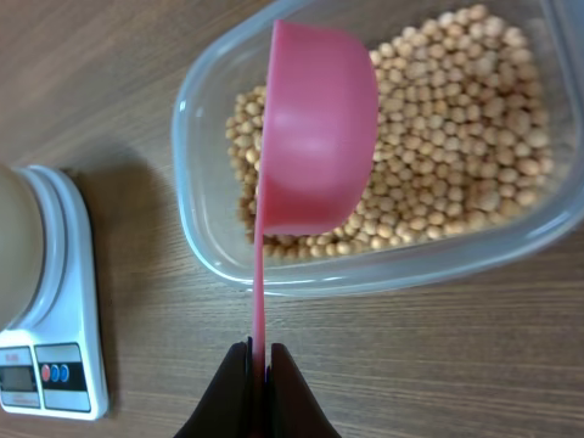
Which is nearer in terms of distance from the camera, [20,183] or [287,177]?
[287,177]

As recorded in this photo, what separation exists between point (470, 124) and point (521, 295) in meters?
0.08

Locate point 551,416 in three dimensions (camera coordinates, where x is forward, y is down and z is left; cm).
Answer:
(17.2, 8.2, -10.8)

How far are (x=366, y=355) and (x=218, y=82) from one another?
15.8cm

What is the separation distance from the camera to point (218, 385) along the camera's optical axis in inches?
2.74

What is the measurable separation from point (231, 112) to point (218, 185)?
0.04m

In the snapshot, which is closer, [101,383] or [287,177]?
[287,177]

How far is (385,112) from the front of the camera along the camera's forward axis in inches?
7.17

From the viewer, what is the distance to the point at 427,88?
0.572 feet

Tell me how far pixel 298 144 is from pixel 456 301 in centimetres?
13.3

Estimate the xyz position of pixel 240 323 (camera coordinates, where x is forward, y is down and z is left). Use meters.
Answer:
(0.248, 0.066, 0.033)

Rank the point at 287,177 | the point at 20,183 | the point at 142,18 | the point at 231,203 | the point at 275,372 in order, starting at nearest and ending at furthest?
the point at 275,372 → the point at 287,177 → the point at 231,203 → the point at 20,183 → the point at 142,18

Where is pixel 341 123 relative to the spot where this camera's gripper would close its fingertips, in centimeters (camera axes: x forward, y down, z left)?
(0.5, -5.9, -2.0)

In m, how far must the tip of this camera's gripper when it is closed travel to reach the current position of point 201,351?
0.18

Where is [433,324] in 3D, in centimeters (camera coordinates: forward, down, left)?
(19.6, 5.1, -6.8)

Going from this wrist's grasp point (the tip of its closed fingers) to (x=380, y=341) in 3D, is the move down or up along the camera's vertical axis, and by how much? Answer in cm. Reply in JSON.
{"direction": "down", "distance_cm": 2.8}

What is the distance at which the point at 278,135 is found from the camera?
98 mm

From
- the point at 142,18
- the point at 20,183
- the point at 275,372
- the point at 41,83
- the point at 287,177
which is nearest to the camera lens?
the point at 275,372

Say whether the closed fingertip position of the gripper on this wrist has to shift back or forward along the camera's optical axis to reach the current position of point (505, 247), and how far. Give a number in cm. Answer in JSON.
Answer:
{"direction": "forward", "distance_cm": 2.8}

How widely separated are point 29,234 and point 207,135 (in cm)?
17.7

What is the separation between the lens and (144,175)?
11.79 inches

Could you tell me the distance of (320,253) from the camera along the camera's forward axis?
0.19 metres

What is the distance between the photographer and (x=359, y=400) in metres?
0.21

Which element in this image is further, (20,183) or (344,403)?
(20,183)

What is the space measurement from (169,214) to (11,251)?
110mm

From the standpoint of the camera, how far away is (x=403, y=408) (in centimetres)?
19.9

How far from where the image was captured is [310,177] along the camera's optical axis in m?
0.10
